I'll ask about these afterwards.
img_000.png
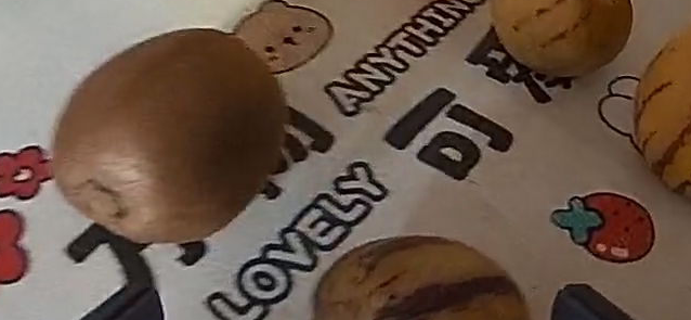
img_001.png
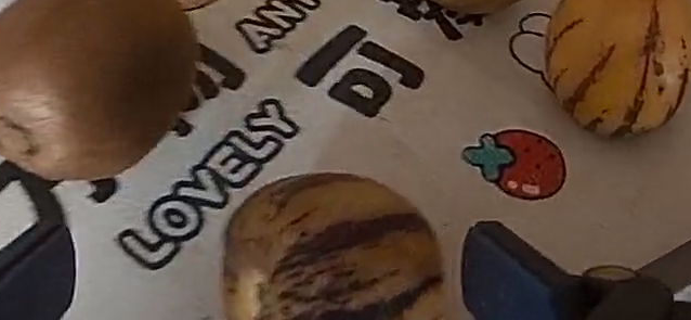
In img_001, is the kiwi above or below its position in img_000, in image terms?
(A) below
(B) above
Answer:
(B) above
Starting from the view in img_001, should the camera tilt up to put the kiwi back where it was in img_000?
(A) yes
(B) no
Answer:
(A) yes
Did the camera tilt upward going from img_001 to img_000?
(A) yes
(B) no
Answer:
(A) yes
